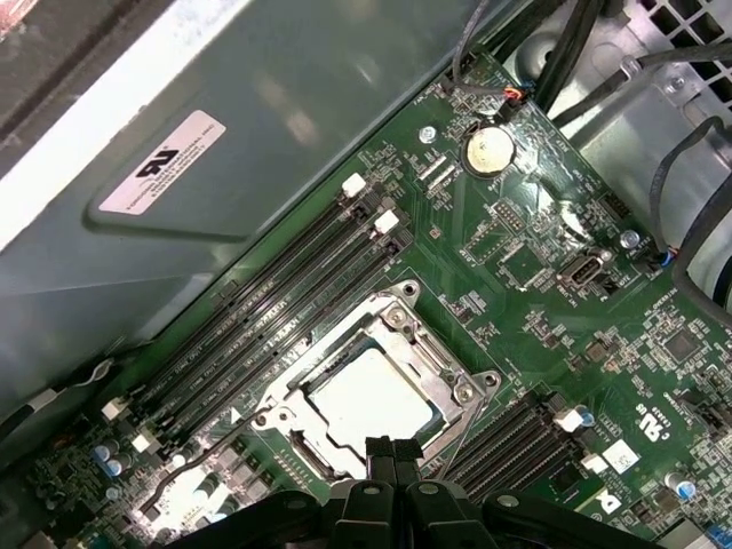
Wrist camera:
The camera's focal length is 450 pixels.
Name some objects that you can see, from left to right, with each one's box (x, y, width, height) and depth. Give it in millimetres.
green motherboard: [27, 75, 705, 474], 205 mm
black RAM slot: [135, 202, 208, 199], 215 mm
black cable: [140, 407, 130, 107], 196 mm
black RAM slot: [145, 224, 211, 189], 216 mm
black cable: [452, 0, 54, 95], 166 mm
black RAM slot: [453, 422, 91, 63], 206 mm
black RAM slot: [512, 451, 64, 39], 202 mm
black cable: [534, 0, 70, 112], 204 mm
black cable: [554, 43, 178, 84], 201 mm
black cable: [649, 117, 75, 137], 208 mm
black cable: [671, 175, 61, 154], 146 mm
black cable: [713, 256, 19, 53], 202 mm

